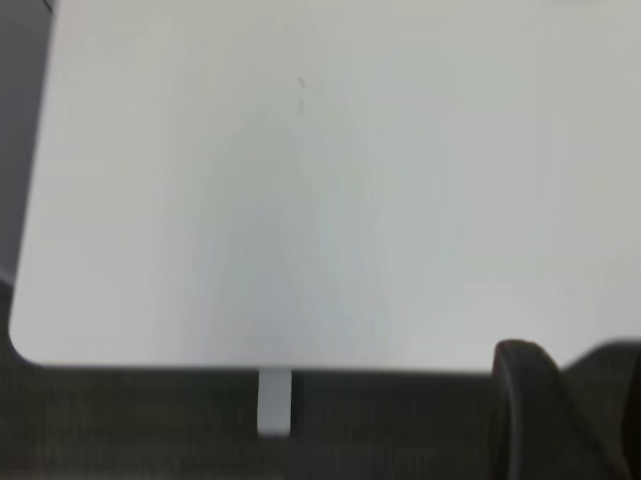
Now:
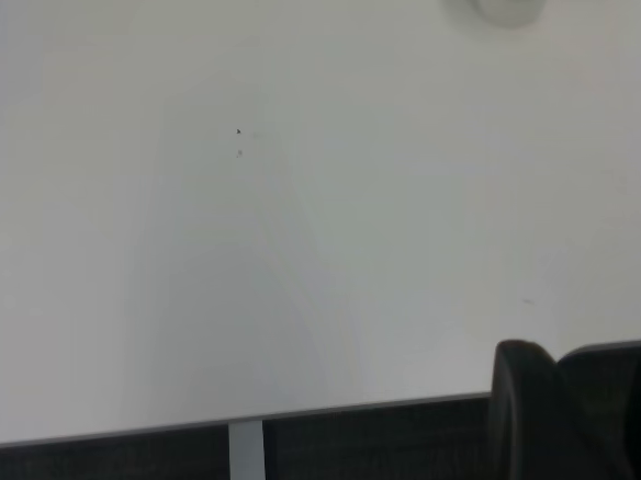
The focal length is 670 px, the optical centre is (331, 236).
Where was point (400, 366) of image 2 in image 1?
[419, 338]
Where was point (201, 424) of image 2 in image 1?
[228, 368]
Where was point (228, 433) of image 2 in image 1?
hidden
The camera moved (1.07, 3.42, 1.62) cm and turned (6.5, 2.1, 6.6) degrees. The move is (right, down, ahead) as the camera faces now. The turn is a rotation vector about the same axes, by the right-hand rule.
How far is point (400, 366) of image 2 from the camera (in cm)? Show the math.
In image 1: (419, 338)
Lens distortion: small
Corrected for the turn = (419, 338) rotated by (-6.5, -2.1, -6.6) degrees = (412, 407)
Parallax in y = 407 - 366 = 41 px
Pixels from centre = 407 - 236 = 171 px
Depth = (focal length * move down - pixels from centre * move ahead) / parallax = (670 * 3.42 - 171 * 1.62) / 41 = (2291.4 - 277.02) / 41 = 2014.38 / 41 = 49.1 cm
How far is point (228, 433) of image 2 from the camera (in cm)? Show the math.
In image 1: hidden, so can't triangulate
Estimated depth ~ 129.9 cm
